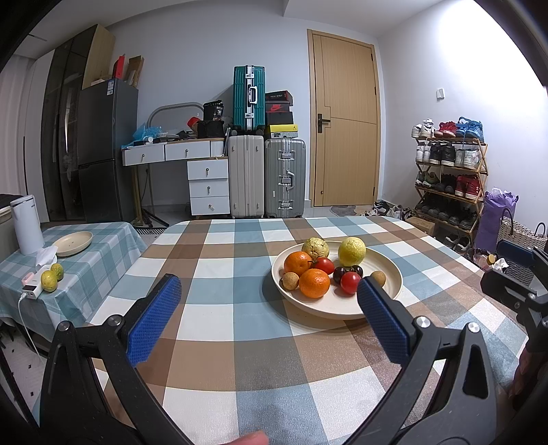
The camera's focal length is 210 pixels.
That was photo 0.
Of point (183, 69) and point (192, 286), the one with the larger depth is point (183, 69).
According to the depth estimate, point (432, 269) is 1.0 ft from the camera.
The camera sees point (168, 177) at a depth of 6.7 ft.
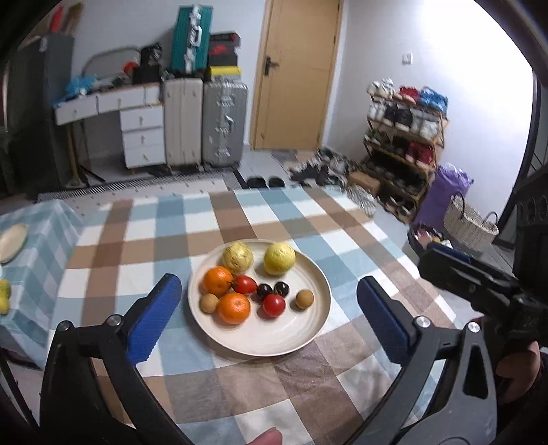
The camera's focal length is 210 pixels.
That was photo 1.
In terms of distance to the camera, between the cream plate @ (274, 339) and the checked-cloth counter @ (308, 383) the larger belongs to the cream plate.
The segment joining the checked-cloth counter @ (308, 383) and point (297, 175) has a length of 5.4 ft.
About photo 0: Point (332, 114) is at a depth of 7.0 ft.
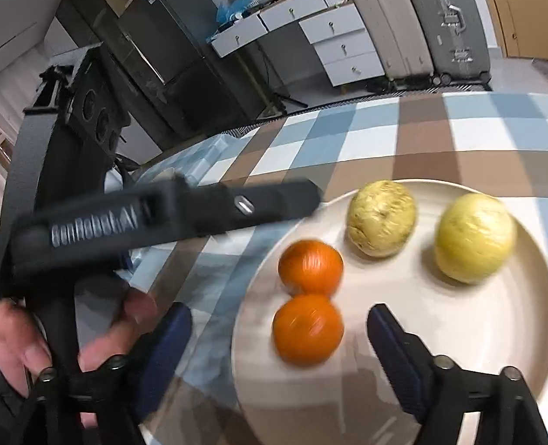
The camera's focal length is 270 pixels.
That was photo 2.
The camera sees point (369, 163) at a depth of 0.8 ft.
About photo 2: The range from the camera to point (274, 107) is 6.5 ft.
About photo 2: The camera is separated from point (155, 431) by 0.5 ft.
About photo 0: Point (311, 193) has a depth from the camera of 7.9 ft.
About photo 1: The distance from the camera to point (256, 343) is 0.7 ft.
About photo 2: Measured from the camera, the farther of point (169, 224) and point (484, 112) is point (484, 112).
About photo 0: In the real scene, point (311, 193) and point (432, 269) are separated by 7.0 ft, point to point.
